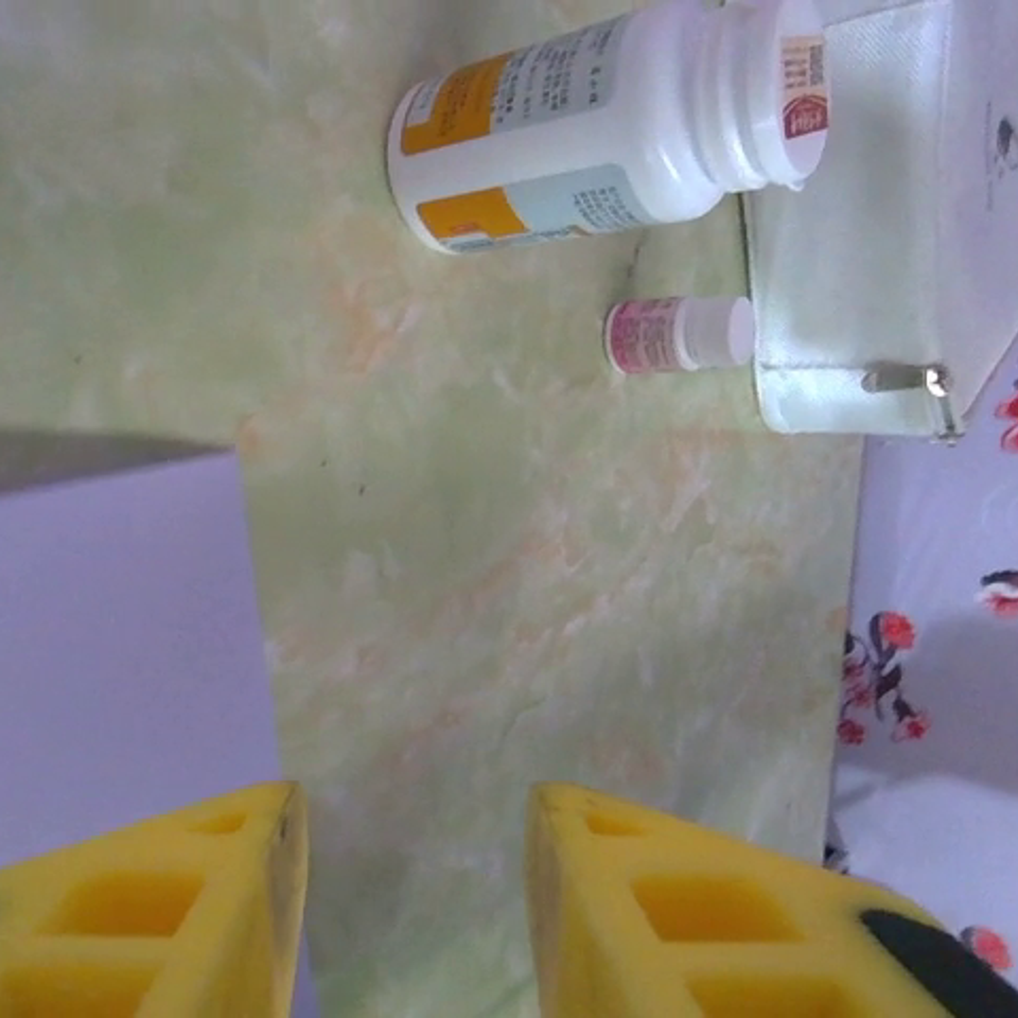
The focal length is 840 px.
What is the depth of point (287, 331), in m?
0.218
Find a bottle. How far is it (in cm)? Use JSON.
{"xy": [620, 126], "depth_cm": 18.9}
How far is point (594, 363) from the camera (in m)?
0.330
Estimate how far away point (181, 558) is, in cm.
19.4
